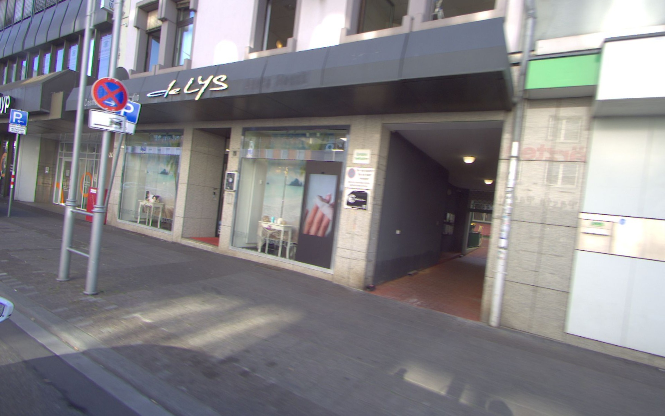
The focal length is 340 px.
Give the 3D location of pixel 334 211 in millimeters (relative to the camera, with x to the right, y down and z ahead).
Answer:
(0, -113, 6631)

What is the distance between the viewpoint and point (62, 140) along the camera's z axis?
55.1 ft

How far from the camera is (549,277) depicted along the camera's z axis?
4823 millimetres

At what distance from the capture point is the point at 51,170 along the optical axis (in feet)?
54.7

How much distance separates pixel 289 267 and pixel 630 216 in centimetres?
558

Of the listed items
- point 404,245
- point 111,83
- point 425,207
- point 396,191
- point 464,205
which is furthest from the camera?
point 464,205

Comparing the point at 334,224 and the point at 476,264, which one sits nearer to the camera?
the point at 334,224

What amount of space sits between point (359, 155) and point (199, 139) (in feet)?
16.6

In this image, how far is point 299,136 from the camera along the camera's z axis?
7941mm

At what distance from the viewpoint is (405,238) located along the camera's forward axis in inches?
316

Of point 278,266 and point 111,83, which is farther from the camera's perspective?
point 278,266

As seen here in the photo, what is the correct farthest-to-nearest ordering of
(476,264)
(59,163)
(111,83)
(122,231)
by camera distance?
(59,163)
(476,264)
(122,231)
(111,83)

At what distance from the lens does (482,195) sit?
52.3 feet

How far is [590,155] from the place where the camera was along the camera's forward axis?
4.60 metres

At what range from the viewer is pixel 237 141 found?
8.12 metres

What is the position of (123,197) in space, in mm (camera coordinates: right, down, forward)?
(-6720, -626, 10906)

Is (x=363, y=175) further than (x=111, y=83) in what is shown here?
Yes

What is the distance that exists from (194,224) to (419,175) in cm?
615

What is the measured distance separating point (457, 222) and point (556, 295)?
444 inches

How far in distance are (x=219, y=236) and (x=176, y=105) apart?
3.89 metres

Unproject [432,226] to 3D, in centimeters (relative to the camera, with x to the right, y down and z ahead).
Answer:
(287, 25, 998)

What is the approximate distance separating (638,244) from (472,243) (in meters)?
15.6

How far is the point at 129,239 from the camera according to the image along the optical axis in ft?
29.6
